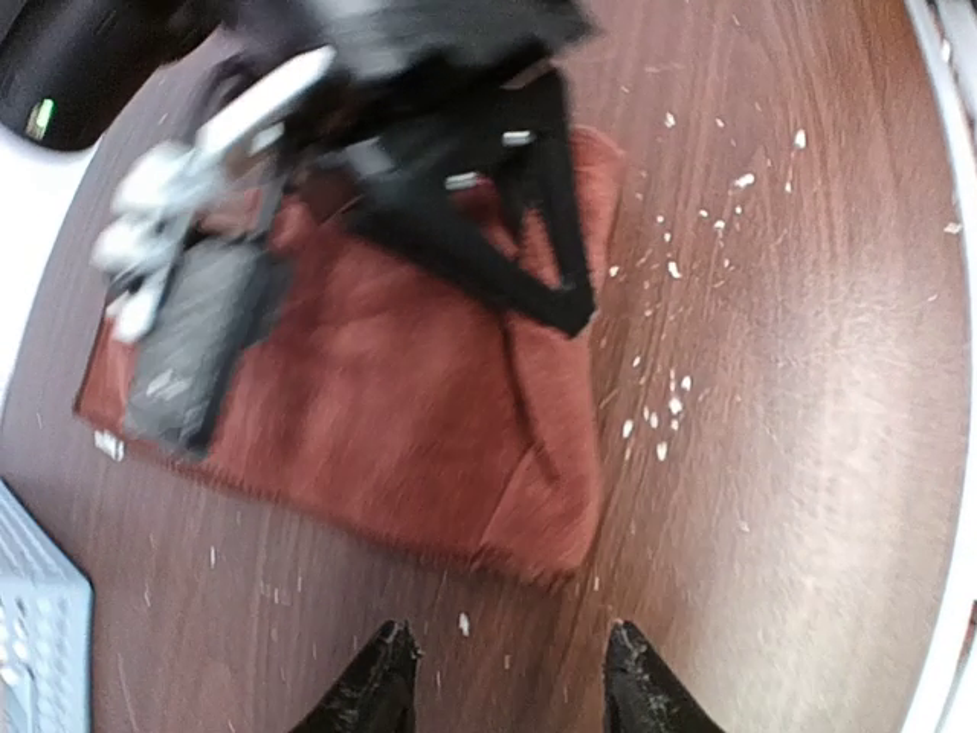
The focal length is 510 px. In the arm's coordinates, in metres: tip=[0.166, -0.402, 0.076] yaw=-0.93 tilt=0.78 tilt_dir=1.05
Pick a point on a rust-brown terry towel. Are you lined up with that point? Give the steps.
Rust-brown terry towel: pixel (412, 416)
Where the gripper would land if lowered straight down: (582, 602)
Gap right in the image ≈ -0.061 m
Gap up in the image ≈ 0.064 m
Image right, in the arm's axes = (cos(yaw), sin(yaw)) = (cos(-0.93), sin(-0.93)) = (0.598, -0.802)
Image up, in the arm's axes = (-sin(yaw), cos(yaw)) = (0.802, 0.598)
Move = gap right · image right + gap up · image up = -0.061 · (0.598, -0.802) + 0.064 · (0.802, 0.598) = (0.015, 0.087) m
Goal = tip + move = (0.166, -0.402) + (0.015, 0.087) = (0.181, -0.315) m
Distance to move = √(0.015² + 0.087²) = 0.088 m
Lined up (within 0.02 m)? 0.088 ≥ 0.02, so no
